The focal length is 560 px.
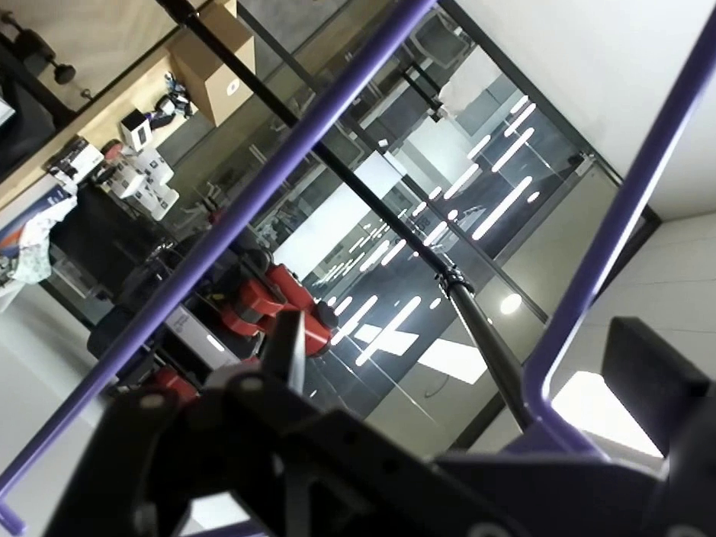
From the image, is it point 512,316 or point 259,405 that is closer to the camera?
point 259,405

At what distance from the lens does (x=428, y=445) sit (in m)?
3.50

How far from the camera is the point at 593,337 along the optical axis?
9.677 feet

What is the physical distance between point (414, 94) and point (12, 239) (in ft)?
10.63

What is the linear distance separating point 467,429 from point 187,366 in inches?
70.18

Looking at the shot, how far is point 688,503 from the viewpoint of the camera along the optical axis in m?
0.08

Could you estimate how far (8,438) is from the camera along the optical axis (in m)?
1.74

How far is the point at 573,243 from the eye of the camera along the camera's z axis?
346.8 cm

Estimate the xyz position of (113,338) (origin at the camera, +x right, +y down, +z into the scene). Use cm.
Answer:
(-94.9, 27.1, 215.8)

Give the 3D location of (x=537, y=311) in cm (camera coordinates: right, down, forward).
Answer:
(109.7, 26.3, 342.3)

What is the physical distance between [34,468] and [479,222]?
9.303ft

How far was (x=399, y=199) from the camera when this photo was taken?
347.3 cm

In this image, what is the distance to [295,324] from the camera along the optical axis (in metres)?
0.15

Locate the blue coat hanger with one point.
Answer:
[565, 325]

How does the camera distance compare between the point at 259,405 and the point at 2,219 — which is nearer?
the point at 259,405

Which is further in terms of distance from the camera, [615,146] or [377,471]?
[615,146]

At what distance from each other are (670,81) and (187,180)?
3.45 metres

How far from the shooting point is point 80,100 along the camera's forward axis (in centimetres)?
266.5
